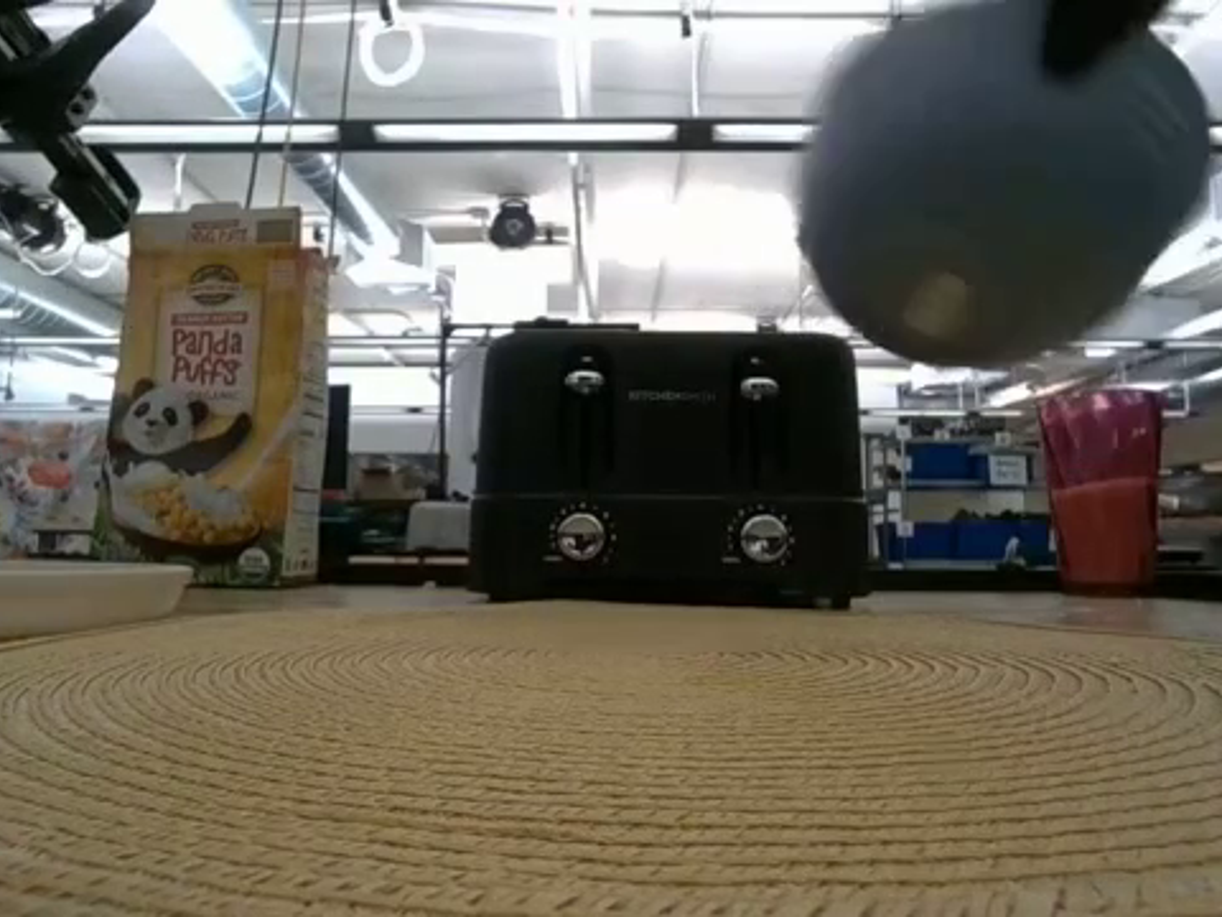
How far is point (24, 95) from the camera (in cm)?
38.3
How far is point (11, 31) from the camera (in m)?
0.432
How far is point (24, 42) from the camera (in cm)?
43.8
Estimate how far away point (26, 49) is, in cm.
43.9
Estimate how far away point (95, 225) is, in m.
0.417
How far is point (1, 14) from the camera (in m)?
0.427
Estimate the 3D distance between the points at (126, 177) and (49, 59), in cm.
8.5
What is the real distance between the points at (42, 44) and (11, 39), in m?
0.021
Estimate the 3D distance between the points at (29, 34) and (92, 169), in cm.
9.1
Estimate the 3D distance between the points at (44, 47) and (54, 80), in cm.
10.3
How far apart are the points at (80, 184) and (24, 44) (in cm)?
10.5
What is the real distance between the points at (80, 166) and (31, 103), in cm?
4.0
